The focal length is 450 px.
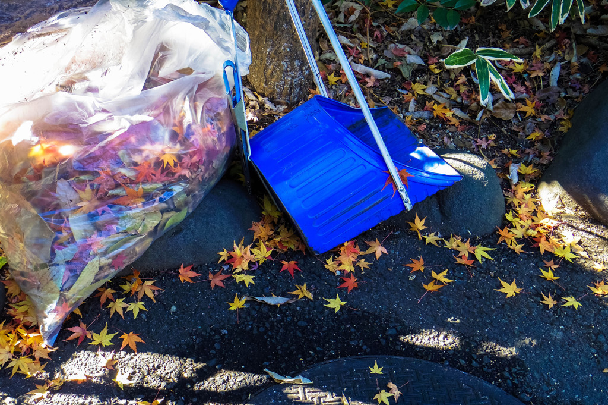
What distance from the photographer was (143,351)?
1.88m

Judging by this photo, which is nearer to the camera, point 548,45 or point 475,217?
point 475,217

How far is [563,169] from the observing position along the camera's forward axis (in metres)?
2.54

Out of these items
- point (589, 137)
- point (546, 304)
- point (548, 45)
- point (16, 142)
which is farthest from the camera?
point (548, 45)

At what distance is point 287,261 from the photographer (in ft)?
7.16

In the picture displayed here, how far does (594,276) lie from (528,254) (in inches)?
12.5

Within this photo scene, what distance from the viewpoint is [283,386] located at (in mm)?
1783

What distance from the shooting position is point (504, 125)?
291 cm

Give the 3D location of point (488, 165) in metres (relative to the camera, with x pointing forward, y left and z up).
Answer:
(2.49, -1.02, 0.20)

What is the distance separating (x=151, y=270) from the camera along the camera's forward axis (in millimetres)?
2125

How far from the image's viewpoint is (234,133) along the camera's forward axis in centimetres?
225

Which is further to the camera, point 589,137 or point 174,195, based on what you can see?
point 589,137

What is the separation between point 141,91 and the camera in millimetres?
1923

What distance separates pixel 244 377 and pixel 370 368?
0.51 metres

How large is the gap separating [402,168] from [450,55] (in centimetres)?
95

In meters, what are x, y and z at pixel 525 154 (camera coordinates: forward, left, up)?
(2.77, -1.37, 0.29)

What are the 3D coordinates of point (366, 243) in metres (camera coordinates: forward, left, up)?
(2.28, -0.32, -0.21)

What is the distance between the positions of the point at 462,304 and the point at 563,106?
5.43 feet

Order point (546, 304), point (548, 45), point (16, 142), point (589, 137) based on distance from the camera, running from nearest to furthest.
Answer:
1. point (16, 142)
2. point (546, 304)
3. point (589, 137)
4. point (548, 45)

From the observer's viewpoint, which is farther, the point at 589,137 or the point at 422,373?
the point at 589,137

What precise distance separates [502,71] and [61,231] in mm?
2842

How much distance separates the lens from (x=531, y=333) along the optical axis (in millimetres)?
1980

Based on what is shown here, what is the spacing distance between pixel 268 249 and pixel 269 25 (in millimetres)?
1205
